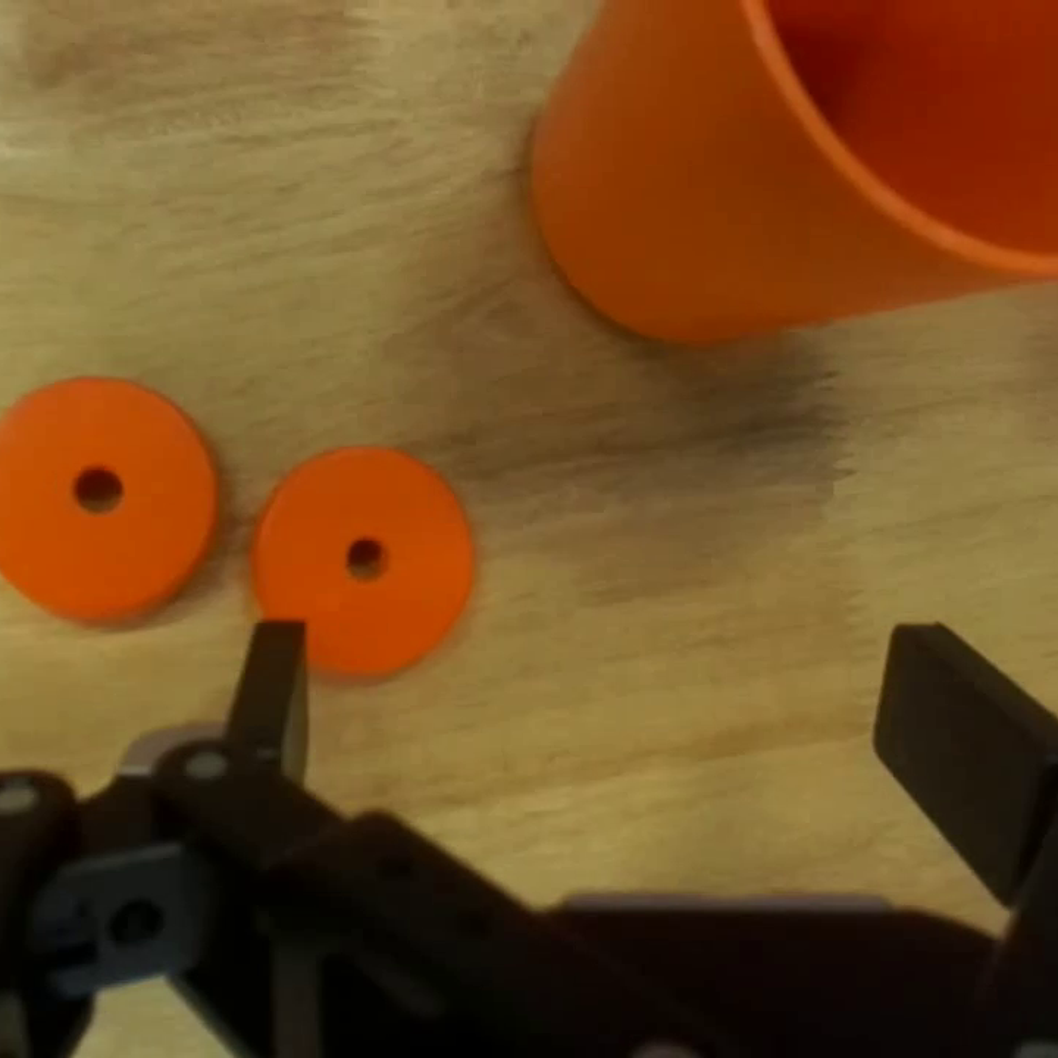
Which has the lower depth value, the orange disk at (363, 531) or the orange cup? orange cup
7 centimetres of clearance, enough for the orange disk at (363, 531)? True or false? true
